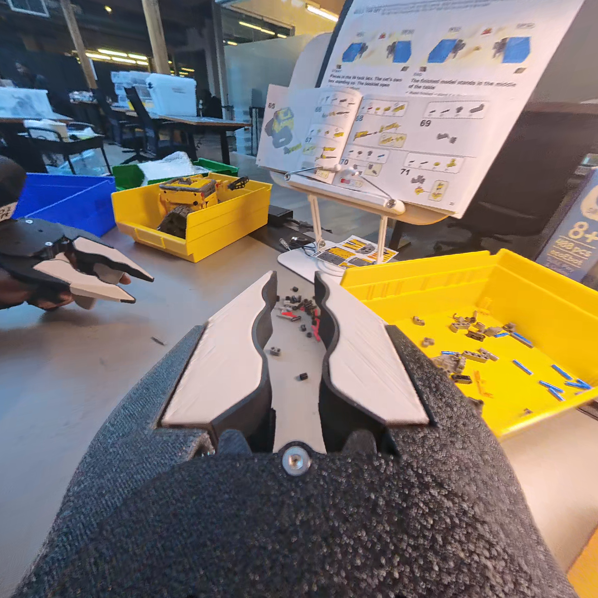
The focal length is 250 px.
Can you see whether the table @ (81, 372) or the instruction booklet @ (372, 135) is farther from the camera? the instruction booklet
Distance from camera to the yellow bin @ (485, 291): does it exceed 0.64 m? True or false? false
Straight-line distance, pixel (379, 344) to the table @ (81, 372) (m)? ~0.359 m
I'm trying to figure out if pixel (58, 22) or pixel (82, 252) is closer to the camera. Which? pixel (82, 252)
Pixel (355, 184) to the yellow bin @ (485, 291), how far (m)? ~0.280 m
What's the depth of pixel (582, 473) in this frame (m)? ~0.236 m
How far away from the viewer does pixel (373, 78) sit (m)? ~0.359 m
